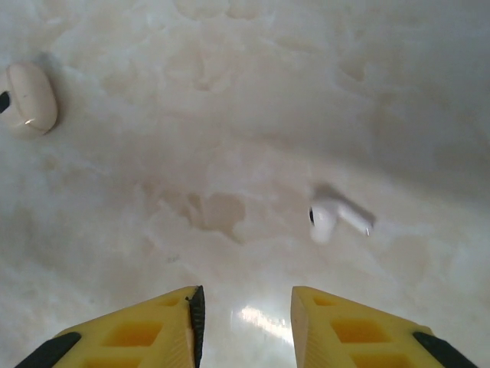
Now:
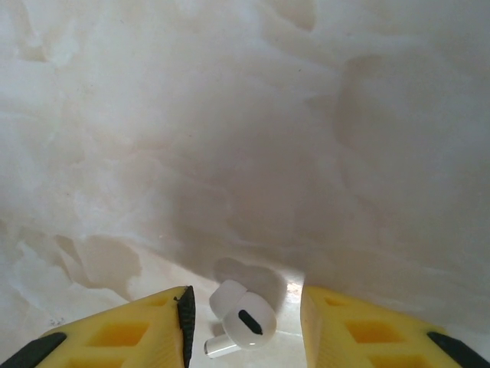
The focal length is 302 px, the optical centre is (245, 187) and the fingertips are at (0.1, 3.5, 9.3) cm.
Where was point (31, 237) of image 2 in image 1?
[170, 196]
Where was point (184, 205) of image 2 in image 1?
[281, 172]
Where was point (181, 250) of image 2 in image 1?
[276, 200]
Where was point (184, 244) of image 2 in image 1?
[278, 196]
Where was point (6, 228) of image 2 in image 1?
[152, 190]
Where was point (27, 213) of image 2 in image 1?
[171, 180]
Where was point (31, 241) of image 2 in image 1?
[169, 198]
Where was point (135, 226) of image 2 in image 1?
[247, 186]
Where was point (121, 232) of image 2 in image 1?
[236, 190]
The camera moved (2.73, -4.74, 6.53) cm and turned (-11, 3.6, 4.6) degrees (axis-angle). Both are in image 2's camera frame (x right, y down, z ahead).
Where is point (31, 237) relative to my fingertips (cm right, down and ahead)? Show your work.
Same point in image 1: (170, 196)
Lens distortion: small
Without the rotation = (170, 196) rotated by (11, -3.6, -4.6) degrees = (147, 144)
Shift in x = 147 - 31 = 116 px
Pixels from centre = 147 - 245 = -98 px
Depth = (focal length * move right - pixels from centre * move ahead) / shift = (302 * 2.73 - (-98) * 6.53) / 116 = (824.46 - (-639.94)) / 116 = 1464.4 / 116 = 12.6 cm
Right of the camera = (x - centre x) * depth / focal length = (31 - 245) * 12.6 / 302 = -8.9 cm
Down from the camera = (y - centre y) * depth / focal length = (237 - 187) * 12.6 / 302 = 2.1 cm
From the fingertips = (right, down, depth) - fingertips = (-8.9, 2.1, 12.6) - (0.1, 3.5, 9.3) = (-9.0, -1.4, 3.3) cm
Would closing now pinch that exact spot? no
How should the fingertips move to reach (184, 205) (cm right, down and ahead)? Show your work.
Same point in image 1: (281, 172)
Lens distortion: small
Without the rotation = (281, 172) rotated by (11, -3.6, -4.6) degrees = (259, 111)
Shift in y = 111 - 205 = -94 px
Pixels from centre = 111 - 187 = -76 px
Depth = (focal length * move down - pixels from centre * move ahead) / shift = (302 * (-4.74) - (-76) * 6.53) / (-94) = (-1431.48 - (-496.28)) / (-94) = -935.2 / (-94) = 9.9 cm
Right of the camera = (x - centre x) * depth / focal length = (184 - 245) * 9.9 / 302 = -2.0 cm
Down from the camera = (y - centre y) * depth / focal length = (205 - 187) * 9.9 / 302 = 0.6 cm
From the fingertips = (right, down, depth) - fingertips = (-2.0, 0.6, 9.9) - (0.1, 3.5, 9.3) = (-2.1, -2.9, 0.6) cm
Would closing now pinch that exact spot? no
